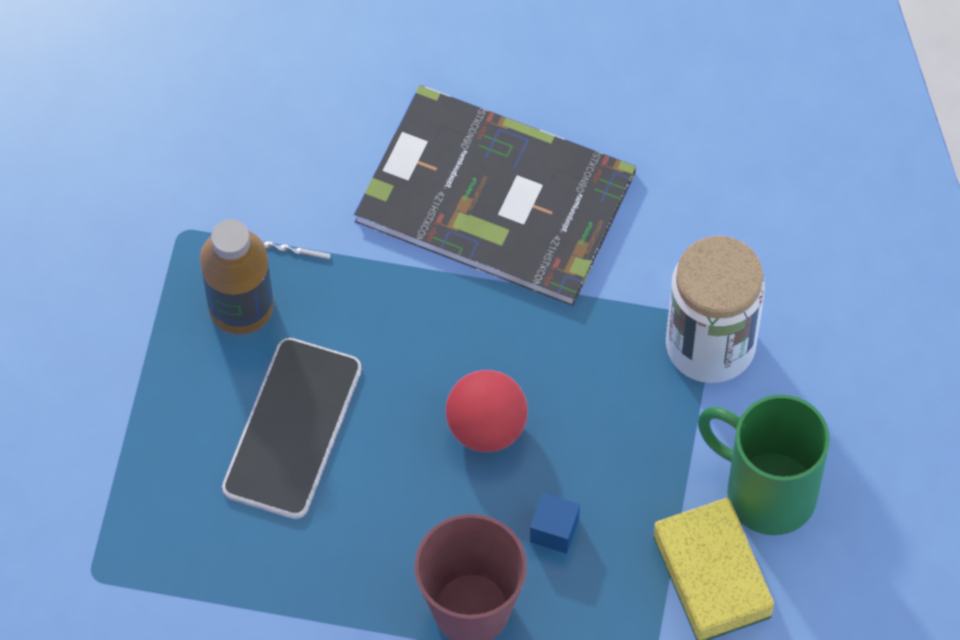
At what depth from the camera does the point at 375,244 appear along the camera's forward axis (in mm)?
2868

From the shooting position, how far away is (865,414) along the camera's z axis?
2796 mm

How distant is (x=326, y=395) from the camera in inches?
110.13

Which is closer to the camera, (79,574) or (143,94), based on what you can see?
(79,574)

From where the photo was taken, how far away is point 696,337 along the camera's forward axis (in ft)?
8.972

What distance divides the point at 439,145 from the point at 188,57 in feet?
0.785

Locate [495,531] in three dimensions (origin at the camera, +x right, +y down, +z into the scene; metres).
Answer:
(0.012, 0.166, 2.665)

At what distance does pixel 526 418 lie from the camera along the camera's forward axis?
275.9 centimetres

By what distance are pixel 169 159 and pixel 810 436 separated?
608 millimetres

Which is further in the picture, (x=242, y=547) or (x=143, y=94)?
(x=143, y=94)

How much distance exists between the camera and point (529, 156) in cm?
288.7

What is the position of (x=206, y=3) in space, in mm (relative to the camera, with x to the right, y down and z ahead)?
(-240, -277, 2973)

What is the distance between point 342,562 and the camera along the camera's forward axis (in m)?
2.741

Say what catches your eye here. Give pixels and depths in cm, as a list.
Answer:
- mug (772, 461): 277.4 cm
- phone (292, 428): 278.4 cm

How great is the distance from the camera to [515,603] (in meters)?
2.725

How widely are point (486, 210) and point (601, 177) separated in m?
0.102

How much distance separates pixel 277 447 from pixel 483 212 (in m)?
0.272
